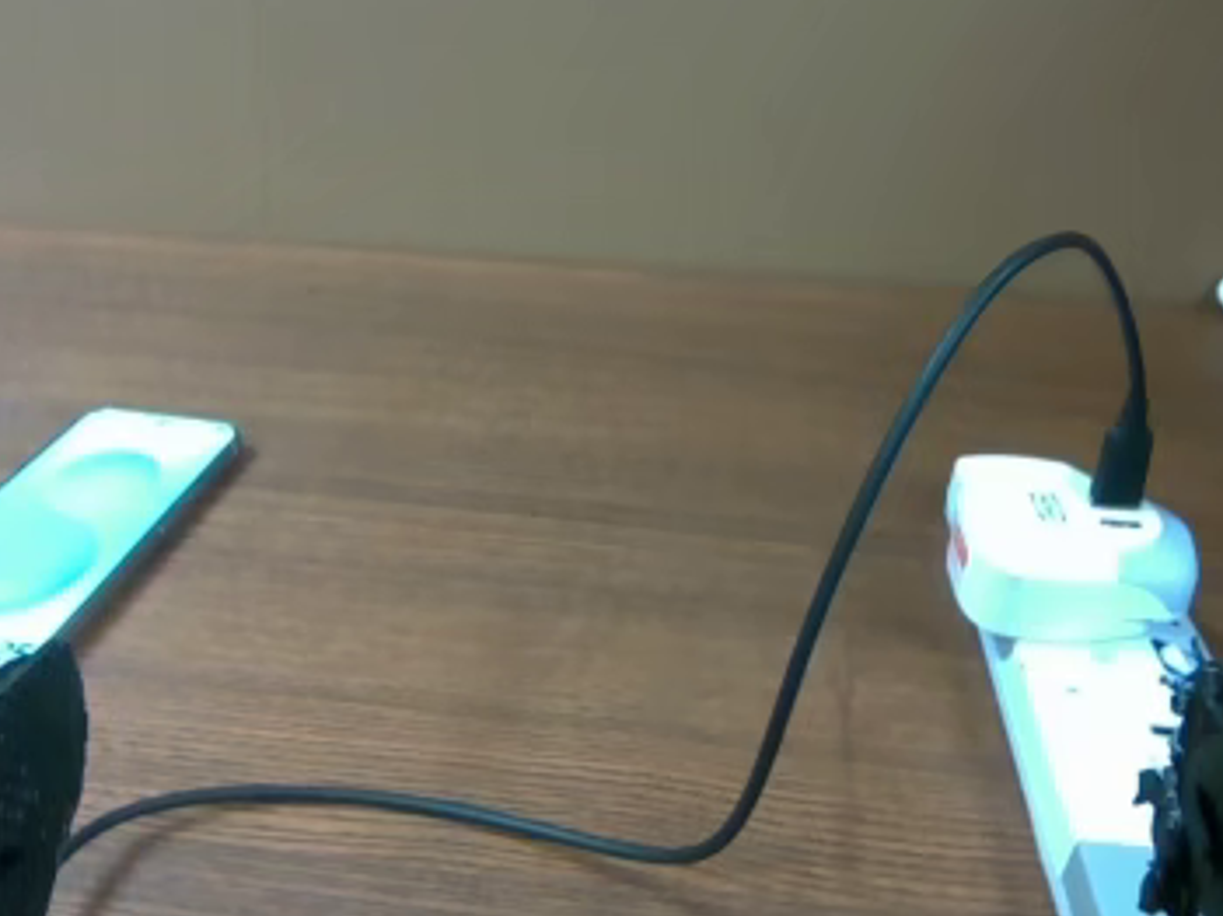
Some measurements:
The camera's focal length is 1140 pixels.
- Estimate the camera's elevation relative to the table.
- ~0.258 m
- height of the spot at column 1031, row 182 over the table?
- ~0.062 m
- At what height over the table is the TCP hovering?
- ~0.185 m
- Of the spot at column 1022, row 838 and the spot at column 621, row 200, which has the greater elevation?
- the spot at column 621, row 200
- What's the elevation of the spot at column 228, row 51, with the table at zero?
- ~0.106 m
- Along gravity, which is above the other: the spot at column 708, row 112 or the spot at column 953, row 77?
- the spot at column 953, row 77
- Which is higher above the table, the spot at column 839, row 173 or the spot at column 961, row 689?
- the spot at column 839, row 173
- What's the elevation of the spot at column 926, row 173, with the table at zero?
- ~0.063 m
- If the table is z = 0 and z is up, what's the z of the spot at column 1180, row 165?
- ~0.077 m
